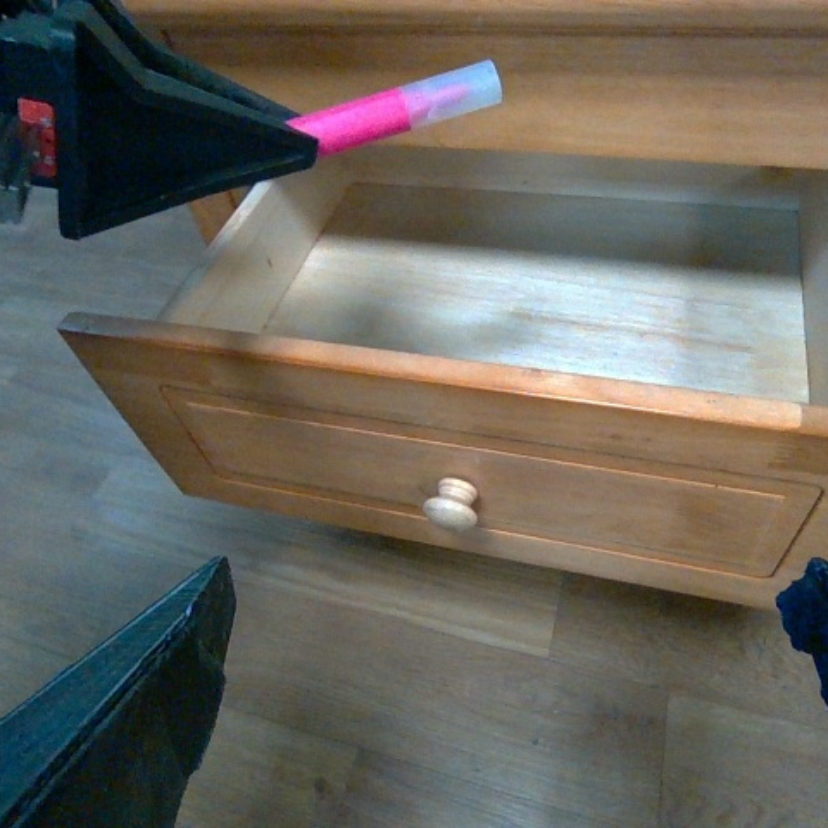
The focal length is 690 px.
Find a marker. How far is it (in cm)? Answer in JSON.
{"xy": [363, 118], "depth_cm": 24.2}
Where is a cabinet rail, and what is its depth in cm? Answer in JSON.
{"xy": [587, 68], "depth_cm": 31.2}
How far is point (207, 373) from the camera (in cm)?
30.6
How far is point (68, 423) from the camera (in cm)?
84.4
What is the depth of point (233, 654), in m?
0.635
